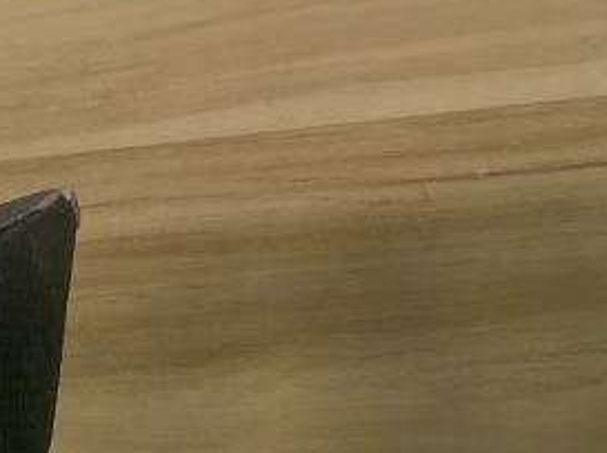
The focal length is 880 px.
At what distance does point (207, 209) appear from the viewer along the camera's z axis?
0.18 m

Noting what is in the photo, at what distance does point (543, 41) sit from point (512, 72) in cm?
1.1

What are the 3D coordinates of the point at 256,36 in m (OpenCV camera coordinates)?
(-0.011, -0.045, 0.205)

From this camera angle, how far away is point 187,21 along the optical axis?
0.697ft

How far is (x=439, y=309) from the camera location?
158 millimetres

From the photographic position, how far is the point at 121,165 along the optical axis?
191 millimetres

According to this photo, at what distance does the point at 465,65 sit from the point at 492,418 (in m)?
0.08

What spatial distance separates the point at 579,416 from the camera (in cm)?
14.1

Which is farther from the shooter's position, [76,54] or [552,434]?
[76,54]

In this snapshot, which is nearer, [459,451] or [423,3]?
[459,451]

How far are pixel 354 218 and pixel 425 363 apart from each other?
0.110 feet

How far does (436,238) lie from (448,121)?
0.097 ft

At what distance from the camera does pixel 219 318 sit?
164 mm

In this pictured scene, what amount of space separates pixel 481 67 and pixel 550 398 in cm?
7.7

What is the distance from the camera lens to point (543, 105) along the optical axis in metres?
0.18

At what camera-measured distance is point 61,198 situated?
103mm

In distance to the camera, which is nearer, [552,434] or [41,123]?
[552,434]

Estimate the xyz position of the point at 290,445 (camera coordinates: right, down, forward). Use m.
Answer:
(-0.002, 0.036, 0.149)

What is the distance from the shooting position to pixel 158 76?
20.4 cm

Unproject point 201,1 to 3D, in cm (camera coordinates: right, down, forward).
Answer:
(-2.6, -5.7, 21.6)

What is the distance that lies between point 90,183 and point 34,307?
0.340ft
